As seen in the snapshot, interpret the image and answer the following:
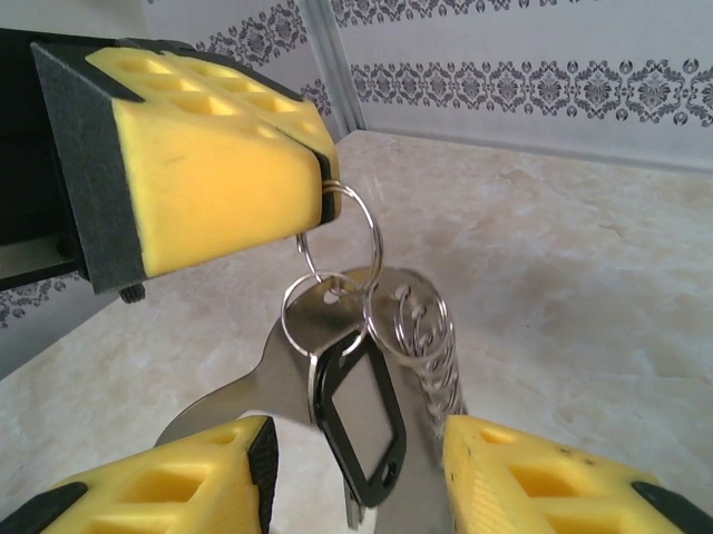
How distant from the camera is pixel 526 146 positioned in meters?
0.631

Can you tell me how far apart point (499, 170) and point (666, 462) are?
39.8 cm

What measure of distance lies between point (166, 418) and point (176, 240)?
0.405m

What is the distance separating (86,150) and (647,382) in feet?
1.209

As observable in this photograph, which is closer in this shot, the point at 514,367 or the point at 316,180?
the point at 316,180

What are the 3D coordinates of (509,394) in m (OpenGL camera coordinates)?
(0.120, -0.097, -0.343)

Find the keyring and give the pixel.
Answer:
(372, 409)

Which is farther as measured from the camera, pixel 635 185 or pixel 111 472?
pixel 635 185

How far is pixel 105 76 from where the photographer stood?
3.39 inches

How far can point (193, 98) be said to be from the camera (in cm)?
9.1

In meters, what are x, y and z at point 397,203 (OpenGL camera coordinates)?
(0.055, 0.093, -0.597)

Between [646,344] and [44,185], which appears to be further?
[646,344]

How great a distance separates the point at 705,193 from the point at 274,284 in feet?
1.564

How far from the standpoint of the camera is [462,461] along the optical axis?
7.9 centimetres

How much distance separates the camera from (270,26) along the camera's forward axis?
2.326 feet

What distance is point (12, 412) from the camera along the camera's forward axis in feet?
1.661

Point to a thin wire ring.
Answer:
(354, 223)

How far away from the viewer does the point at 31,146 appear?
11.1 centimetres

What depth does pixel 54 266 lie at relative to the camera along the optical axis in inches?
5.01
